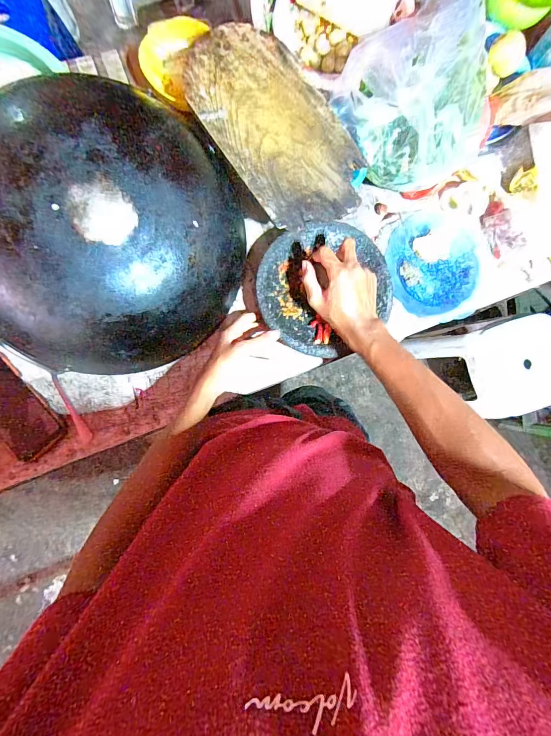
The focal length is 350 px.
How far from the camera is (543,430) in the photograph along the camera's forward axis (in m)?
1.301

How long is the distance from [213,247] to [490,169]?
527mm

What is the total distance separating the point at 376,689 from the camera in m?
0.144

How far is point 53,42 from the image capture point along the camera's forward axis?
111.2 centimetres

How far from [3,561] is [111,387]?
121.2 centimetres

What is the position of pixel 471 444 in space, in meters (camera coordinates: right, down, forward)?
(0.195, 0.076, 0.352)

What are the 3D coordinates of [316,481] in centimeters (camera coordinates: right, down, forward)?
(3.8, 10.4, 32.7)

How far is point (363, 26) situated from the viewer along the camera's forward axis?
0.561m

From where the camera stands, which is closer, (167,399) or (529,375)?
(167,399)

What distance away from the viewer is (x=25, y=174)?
1.218ft

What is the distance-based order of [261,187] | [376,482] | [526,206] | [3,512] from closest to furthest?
[376,482]
[261,187]
[526,206]
[3,512]

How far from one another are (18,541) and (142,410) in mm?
1174

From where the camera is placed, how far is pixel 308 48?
560 mm

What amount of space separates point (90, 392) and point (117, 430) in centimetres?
7.2

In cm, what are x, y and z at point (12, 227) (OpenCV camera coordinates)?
(-27.9, -14.9, 37.6)

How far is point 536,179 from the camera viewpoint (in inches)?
23.22

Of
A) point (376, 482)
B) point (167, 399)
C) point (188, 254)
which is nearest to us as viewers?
point (376, 482)

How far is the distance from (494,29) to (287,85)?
0.396m

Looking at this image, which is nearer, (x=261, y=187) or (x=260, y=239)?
(x=261, y=187)

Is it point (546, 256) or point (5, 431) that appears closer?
point (5, 431)

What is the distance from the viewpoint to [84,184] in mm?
386

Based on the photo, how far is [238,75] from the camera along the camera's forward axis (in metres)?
0.500

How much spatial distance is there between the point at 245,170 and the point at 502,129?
18.34 inches
